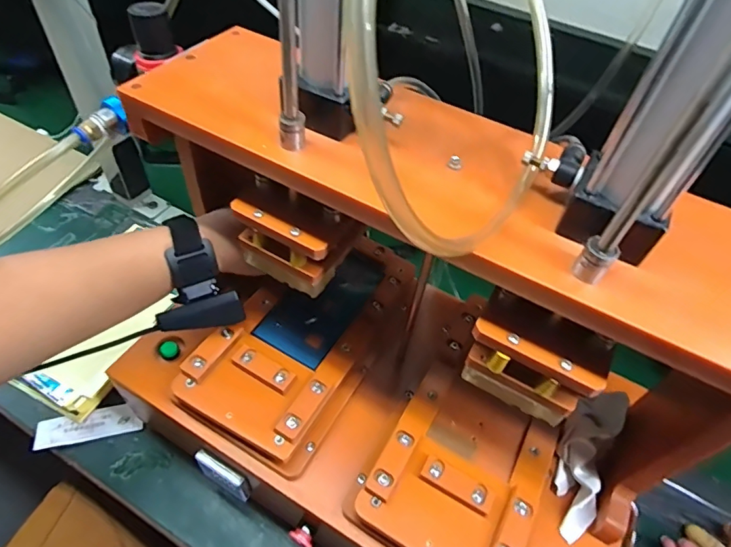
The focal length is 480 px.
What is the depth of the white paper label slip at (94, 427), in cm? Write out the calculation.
Opposite edges: (32, 446), (143, 423)
Physical size: about 12.3 cm
Apparent size = sqrt((143 - 32)^2 + (446 - 423)^2) = 113 px
Distance = focal length * physical size / apparent size = 480 * 12.3 / 113 = 52.2 cm
